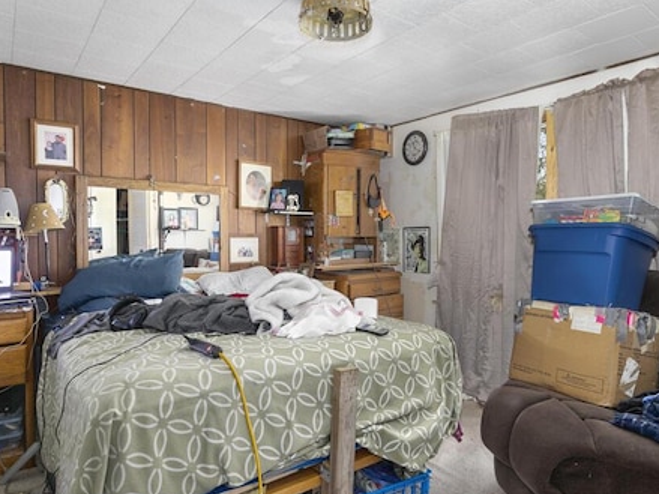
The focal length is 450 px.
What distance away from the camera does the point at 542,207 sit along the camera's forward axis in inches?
104

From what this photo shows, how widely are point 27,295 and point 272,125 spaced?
7.64ft

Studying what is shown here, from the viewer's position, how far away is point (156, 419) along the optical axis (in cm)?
132

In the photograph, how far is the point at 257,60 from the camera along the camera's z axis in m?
2.87

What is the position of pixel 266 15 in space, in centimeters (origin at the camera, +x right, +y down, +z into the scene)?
(-31, -115, 228)

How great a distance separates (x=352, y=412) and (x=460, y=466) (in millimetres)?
1233

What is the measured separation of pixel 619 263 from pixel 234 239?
9.40ft

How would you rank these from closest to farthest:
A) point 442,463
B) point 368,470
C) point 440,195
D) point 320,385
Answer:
point 320,385
point 368,470
point 442,463
point 440,195

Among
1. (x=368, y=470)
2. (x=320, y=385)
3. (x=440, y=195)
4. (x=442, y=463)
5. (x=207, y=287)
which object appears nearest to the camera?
(x=320, y=385)

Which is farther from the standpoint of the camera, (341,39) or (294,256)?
(294,256)

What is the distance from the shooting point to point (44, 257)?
3.17m

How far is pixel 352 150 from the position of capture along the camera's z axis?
4131mm

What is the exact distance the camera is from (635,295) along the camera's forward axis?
2271mm

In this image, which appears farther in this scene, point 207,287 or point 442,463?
point 207,287

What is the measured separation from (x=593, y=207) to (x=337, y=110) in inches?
91.4

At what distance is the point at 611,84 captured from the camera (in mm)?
2750

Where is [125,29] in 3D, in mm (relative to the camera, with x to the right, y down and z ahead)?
(-1078, -1154, 2478)

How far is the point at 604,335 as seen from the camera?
2091 millimetres

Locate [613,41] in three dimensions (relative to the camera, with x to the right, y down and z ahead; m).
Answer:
(1.61, -1.16, 2.48)

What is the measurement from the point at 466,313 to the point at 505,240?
68 centimetres

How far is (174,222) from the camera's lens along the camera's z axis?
11.8ft

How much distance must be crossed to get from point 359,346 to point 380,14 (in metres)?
1.61

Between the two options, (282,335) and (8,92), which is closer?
(282,335)
